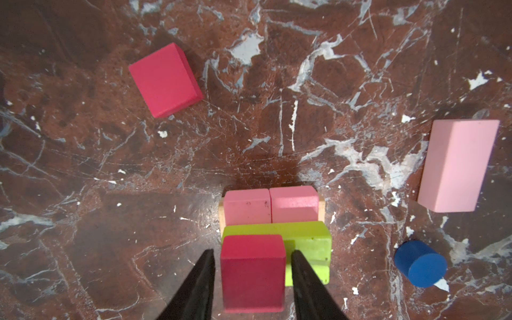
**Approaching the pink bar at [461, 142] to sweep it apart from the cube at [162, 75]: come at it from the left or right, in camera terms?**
left

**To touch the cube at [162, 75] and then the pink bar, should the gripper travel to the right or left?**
right

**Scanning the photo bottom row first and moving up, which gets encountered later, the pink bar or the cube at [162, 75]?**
the cube

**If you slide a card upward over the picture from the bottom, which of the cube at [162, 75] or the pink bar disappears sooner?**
the pink bar

